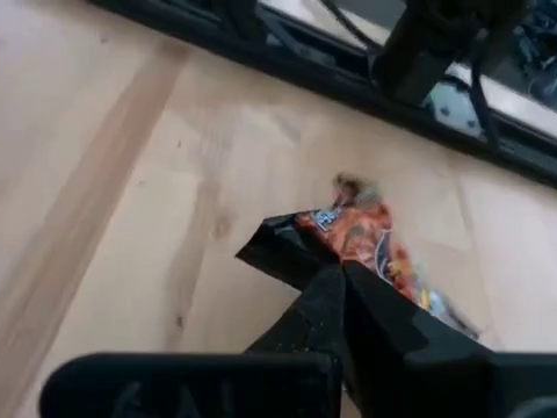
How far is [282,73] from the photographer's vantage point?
296 mm

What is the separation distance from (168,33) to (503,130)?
0.332 meters

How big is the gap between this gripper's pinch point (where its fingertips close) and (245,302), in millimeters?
87

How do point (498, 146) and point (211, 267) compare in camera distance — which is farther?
point (498, 146)

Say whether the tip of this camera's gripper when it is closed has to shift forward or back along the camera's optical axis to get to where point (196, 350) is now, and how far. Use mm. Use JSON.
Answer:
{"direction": "forward", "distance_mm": 56}

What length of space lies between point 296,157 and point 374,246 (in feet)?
0.442

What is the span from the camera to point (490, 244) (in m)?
0.280

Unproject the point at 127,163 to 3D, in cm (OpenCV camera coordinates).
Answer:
(-8.0, -2.4, 20.5)

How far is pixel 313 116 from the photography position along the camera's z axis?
28.9 centimetres

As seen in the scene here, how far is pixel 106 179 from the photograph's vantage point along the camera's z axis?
195 millimetres

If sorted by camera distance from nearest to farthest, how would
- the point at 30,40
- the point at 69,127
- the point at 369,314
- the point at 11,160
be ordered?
the point at 369,314
the point at 11,160
the point at 69,127
the point at 30,40

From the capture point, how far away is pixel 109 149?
0.206 metres

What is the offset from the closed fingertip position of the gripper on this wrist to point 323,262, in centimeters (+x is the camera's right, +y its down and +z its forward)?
(-0.3, -0.2, 1.3)

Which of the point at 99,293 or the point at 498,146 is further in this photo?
the point at 498,146

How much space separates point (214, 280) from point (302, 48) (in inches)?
8.04

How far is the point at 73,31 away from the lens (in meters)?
0.246

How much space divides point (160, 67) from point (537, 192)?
35.8 centimetres

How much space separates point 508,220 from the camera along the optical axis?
0.309m

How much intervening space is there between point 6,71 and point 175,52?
0.102 meters

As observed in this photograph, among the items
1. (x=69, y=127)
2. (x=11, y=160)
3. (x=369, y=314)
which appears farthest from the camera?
(x=69, y=127)

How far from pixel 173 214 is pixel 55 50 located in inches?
5.13

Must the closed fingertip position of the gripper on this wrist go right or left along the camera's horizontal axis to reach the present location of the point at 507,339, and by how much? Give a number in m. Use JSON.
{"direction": "right", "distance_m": 0.130}

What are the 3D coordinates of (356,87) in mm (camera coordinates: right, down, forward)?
(65, -101, 309)

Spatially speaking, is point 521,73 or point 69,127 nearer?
point 69,127

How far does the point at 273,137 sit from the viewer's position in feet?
0.846

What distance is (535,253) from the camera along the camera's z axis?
0.966 ft

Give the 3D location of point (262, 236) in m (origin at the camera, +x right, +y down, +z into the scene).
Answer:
(-0.005, 0.009, 0.128)
